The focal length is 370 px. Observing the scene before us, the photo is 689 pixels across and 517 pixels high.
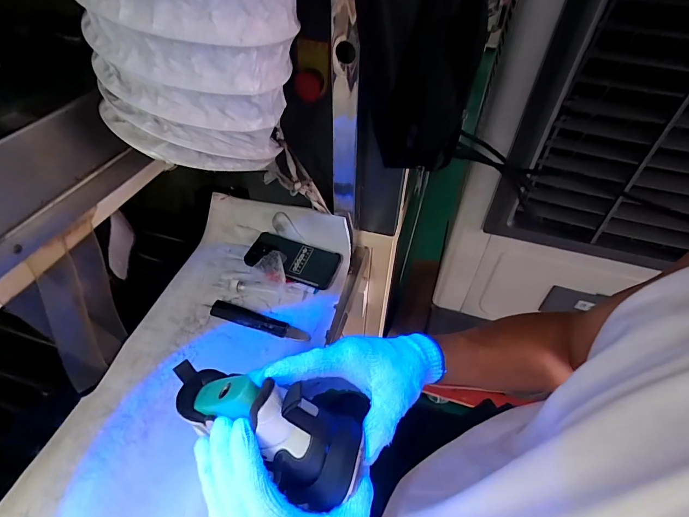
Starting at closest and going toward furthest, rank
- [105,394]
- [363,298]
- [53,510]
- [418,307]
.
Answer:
1. [53,510]
2. [105,394]
3. [363,298]
4. [418,307]

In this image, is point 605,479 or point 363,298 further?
point 363,298

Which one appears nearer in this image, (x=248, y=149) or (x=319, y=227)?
(x=248, y=149)

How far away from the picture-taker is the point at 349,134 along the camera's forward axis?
1.080m

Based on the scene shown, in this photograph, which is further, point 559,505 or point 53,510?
point 53,510

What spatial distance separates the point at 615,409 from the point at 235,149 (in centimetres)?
42.7

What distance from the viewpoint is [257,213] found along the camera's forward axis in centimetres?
73.3

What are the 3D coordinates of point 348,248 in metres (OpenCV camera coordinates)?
(0.008, -0.017, 0.675)

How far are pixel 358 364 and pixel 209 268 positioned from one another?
0.422 meters

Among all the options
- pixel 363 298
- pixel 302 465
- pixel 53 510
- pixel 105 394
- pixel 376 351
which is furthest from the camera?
pixel 363 298

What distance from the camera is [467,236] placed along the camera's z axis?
74.8 cm

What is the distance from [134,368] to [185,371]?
25.2 cm

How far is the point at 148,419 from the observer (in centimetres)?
49.6

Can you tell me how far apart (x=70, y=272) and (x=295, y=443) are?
0.362m

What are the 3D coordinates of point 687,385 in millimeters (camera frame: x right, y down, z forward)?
(187, 69, 202)

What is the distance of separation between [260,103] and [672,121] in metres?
0.537

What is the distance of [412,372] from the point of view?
0.371 meters

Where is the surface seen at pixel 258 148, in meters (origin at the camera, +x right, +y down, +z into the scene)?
(-0.108, -0.138, 0.465)

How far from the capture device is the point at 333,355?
0.344 m

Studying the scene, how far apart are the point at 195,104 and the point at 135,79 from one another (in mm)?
61

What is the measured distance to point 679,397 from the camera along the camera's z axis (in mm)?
201

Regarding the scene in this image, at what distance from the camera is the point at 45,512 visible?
420 mm

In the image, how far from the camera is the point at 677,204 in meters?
0.557
